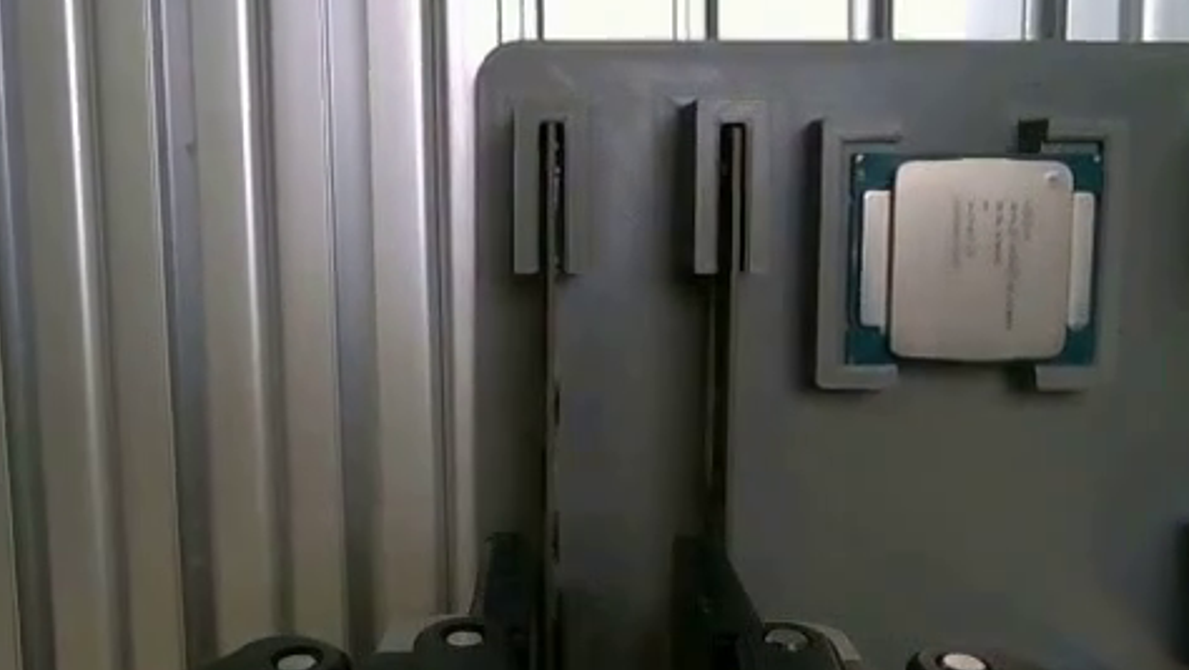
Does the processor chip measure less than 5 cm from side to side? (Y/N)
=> Y
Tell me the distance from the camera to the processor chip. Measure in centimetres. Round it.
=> 20
